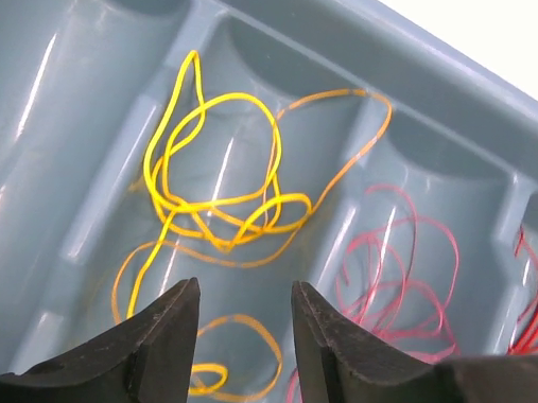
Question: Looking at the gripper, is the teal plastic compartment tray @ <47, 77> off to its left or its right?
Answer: Left, judging by the image.

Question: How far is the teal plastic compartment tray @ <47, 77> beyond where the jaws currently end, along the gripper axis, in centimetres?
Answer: 16.2 centimetres more.

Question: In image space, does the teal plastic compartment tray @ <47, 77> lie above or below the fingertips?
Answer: In the 2D image, the teal plastic compartment tray @ <47, 77> is above the fingertips.

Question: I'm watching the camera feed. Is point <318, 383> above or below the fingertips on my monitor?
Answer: In the 2D image, point <318, 383> is below the fingertips.

